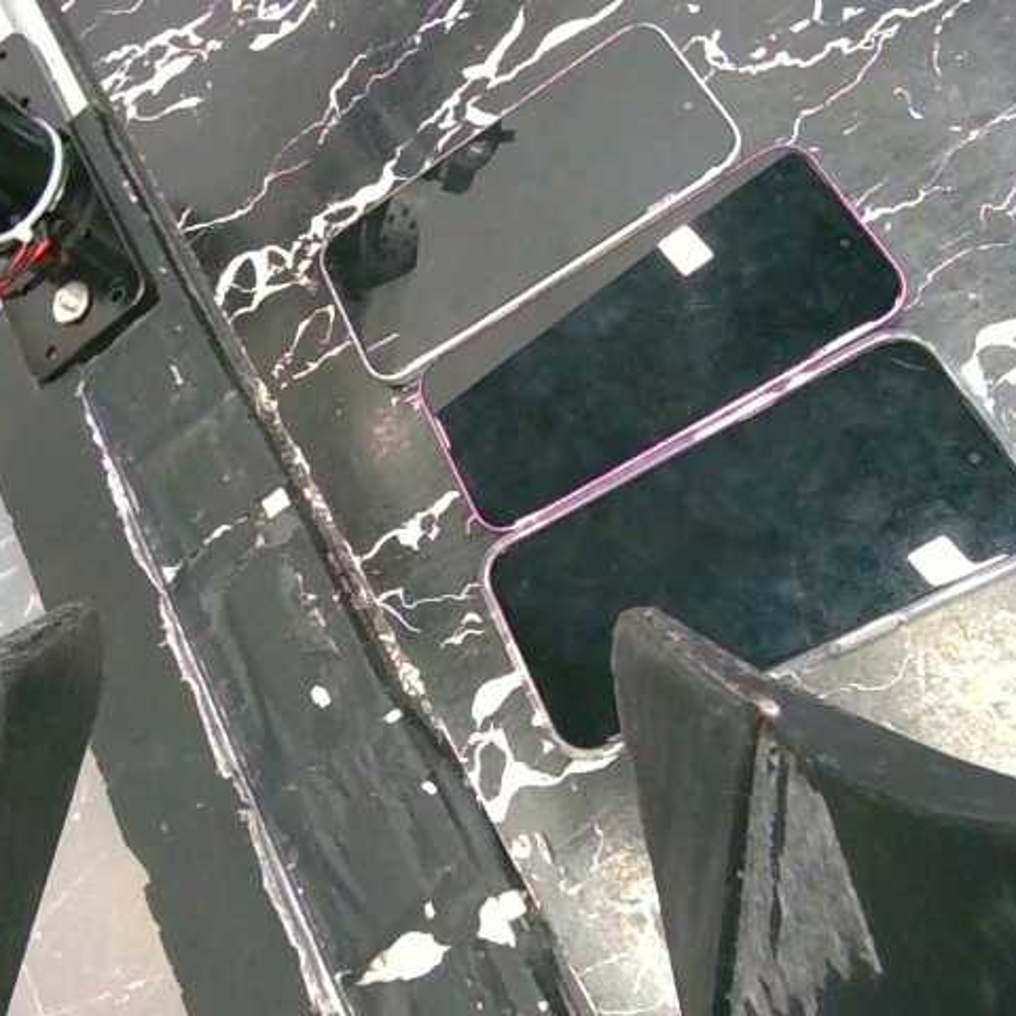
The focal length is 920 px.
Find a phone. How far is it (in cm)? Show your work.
Position in the image: (851, 502)
Opposite edges: (523, 664), (991, 430)
Apparent size = sqrt((991 - 523)^2 + (664 - 430)^2) = 523 px
Real size ≈ 14.7 cm
Depth = focal length * real size / apparent size = 920 * 14.7 / 523 = 25.9 cm
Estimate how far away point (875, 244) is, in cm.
27.2
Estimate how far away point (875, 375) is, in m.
0.265
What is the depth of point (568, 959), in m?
0.273
